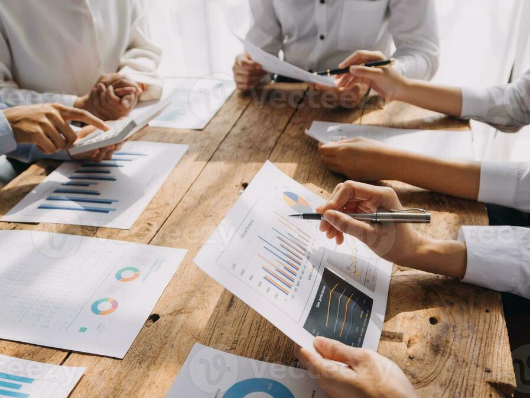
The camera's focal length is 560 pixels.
How much length does the silver pen at (380,217) have? Roughly is fine. Spell it out.
Answer:
six inches
Tell me the distance from the viewpoint to the white paper document at (49,290). Roughly is fine. Spell it out.
Answer:
twenty-two inches
Would a ruler show the white shirt cuff at (492,256) as wider than 1 inch?
Answer:
yes
how far apart the silver pen at (380,217) and the white shirt cuff at (492,256)
Roughly is fine. Spell it out.
Answer:
five inches
The silver pen at (380,217) — depth? Roughly is fine. Spell it out.
Answer:
twenty-two inches
Does the silver pen at (380,217) measure less than 1 inch from side to side?
Answer:
yes
